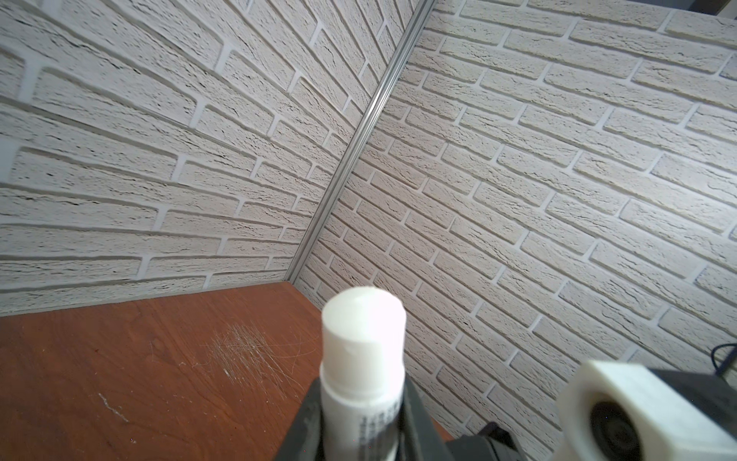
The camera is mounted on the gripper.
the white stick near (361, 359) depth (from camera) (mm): 67
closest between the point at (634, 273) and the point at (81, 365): point at (81, 365)
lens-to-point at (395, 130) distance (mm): 743
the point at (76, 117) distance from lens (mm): 326
